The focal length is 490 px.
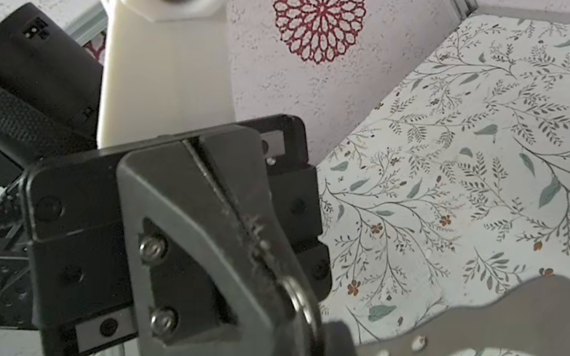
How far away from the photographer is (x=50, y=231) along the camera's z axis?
0.159 metres

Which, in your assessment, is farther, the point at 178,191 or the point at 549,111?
the point at 549,111

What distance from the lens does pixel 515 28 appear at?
0.710 meters

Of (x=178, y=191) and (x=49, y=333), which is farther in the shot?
(x=49, y=333)

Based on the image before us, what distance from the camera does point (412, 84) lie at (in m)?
0.776

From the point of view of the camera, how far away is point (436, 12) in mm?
860

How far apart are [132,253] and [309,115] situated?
693mm

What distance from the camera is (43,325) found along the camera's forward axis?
0.548ft

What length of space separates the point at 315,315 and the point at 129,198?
0.240 feet

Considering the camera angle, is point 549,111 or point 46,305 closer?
point 46,305

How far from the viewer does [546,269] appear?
17.99 inches

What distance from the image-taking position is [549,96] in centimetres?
58.2

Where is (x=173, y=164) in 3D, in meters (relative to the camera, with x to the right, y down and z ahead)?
(-0.032, -0.005, 0.149)

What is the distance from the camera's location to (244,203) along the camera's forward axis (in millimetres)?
138

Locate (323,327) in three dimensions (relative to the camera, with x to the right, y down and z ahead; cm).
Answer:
(0.7, 2.4, 9.5)

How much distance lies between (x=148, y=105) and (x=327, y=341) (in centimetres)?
10.8

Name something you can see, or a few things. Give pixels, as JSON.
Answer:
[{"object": "small silver ring", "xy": [303, 301]}]

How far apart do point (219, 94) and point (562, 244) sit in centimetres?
40.8
